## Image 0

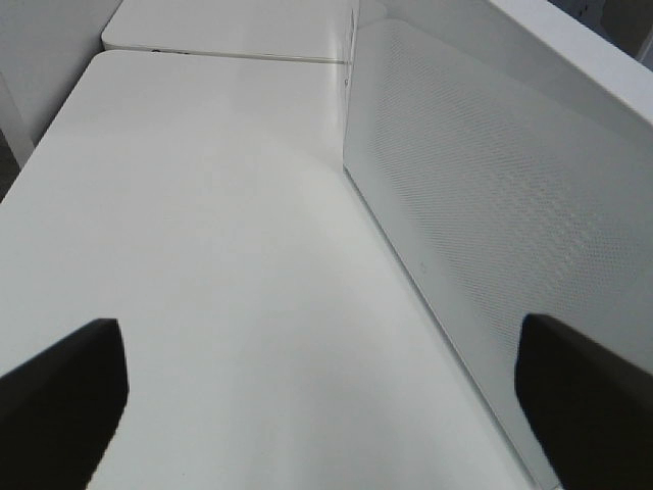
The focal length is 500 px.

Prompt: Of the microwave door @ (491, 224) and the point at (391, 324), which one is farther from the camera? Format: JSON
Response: {"estimate": "point at (391, 324)"}

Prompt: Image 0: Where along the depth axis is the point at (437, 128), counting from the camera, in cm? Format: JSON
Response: {"estimate_cm": 35.3}

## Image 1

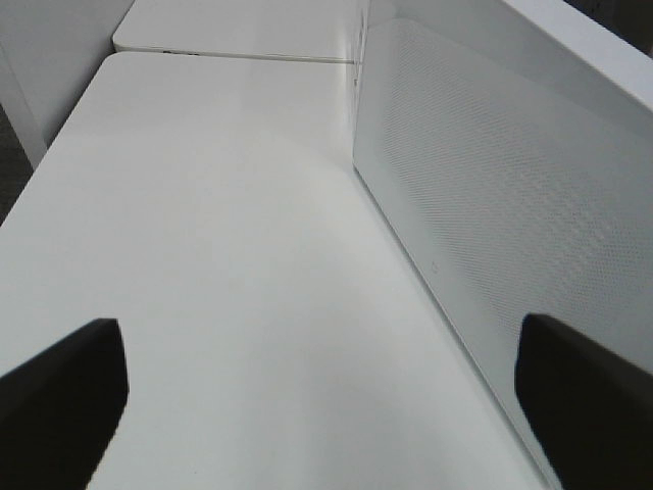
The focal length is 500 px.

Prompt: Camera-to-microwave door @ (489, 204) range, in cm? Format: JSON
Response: {"estimate_cm": 32.5}

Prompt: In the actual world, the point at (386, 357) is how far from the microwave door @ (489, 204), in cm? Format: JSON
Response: {"estimate_cm": 14.8}

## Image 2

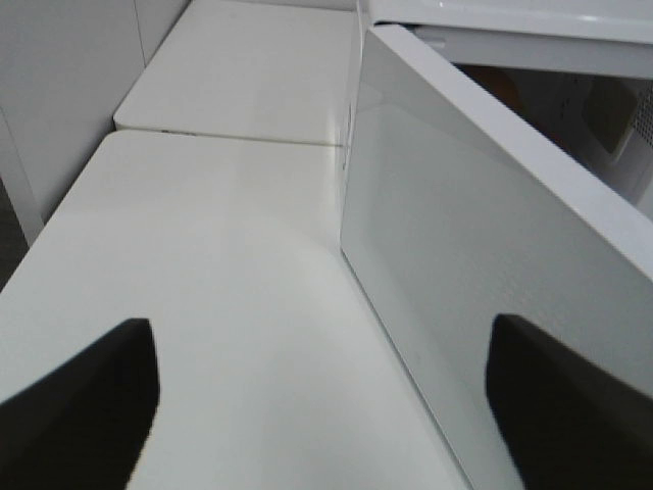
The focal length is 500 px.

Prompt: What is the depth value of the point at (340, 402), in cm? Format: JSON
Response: {"estimate_cm": 42.9}

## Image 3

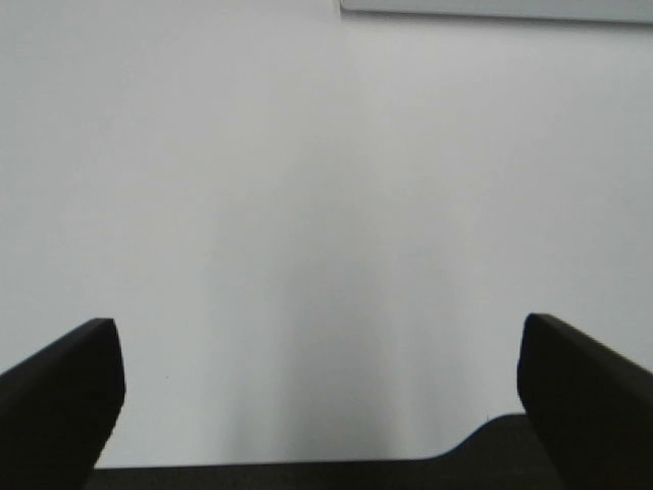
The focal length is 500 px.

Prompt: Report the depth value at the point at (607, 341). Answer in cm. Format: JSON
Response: {"estimate_cm": 31.9}

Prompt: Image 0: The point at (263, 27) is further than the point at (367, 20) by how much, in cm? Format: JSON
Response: {"estimate_cm": 32.8}

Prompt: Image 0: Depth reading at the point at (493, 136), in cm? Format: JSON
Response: {"estimate_cm": 29.7}

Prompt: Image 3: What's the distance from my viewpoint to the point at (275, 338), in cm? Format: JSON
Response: {"estimate_cm": 31.1}

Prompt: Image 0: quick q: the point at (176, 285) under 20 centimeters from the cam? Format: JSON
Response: {"estimate": false}

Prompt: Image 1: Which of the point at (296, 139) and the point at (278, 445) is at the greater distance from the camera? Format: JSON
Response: {"estimate": "point at (296, 139)"}

